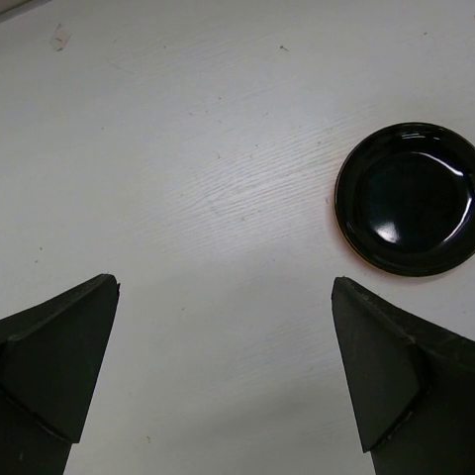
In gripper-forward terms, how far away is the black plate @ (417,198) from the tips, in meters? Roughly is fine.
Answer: About 0.20 m.
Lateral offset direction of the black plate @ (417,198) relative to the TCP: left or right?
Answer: Right.
